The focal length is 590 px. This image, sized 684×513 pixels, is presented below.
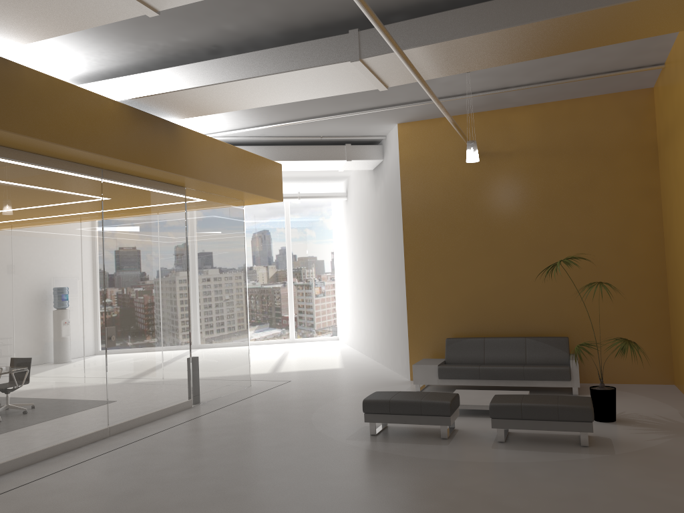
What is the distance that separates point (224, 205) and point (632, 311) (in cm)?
670

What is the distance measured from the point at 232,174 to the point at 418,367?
4.18 m

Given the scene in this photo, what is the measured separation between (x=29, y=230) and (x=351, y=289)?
10.1 meters

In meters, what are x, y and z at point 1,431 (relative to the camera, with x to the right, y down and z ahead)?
(-3.37, 1.73, 5.85)

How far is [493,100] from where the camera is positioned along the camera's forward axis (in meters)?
9.33

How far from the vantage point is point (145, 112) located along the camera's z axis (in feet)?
24.3

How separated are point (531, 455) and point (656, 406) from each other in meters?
2.80

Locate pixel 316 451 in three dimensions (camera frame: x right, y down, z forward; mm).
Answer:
(-266, 2025, 6138)

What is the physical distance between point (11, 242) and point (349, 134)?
21.2ft

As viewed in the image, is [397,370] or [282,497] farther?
[397,370]

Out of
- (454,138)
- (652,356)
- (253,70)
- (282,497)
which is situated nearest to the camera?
(282,497)

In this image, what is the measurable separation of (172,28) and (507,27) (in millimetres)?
3434

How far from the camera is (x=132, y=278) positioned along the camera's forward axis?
775 centimetres

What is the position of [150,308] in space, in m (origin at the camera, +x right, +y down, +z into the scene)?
(-2.60, 0.70, 8.05)

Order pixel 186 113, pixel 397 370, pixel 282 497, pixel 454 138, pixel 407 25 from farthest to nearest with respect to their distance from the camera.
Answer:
1. pixel 397 370
2. pixel 454 138
3. pixel 186 113
4. pixel 407 25
5. pixel 282 497

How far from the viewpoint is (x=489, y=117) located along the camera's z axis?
9.89 m

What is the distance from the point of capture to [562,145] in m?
9.47

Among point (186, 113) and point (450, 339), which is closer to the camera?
point (186, 113)

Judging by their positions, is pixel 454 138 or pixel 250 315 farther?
pixel 250 315

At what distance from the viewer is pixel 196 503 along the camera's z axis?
189 inches

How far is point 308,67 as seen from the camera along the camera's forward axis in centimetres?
627

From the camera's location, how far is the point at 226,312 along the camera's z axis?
386 inches

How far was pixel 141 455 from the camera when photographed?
6.28 meters
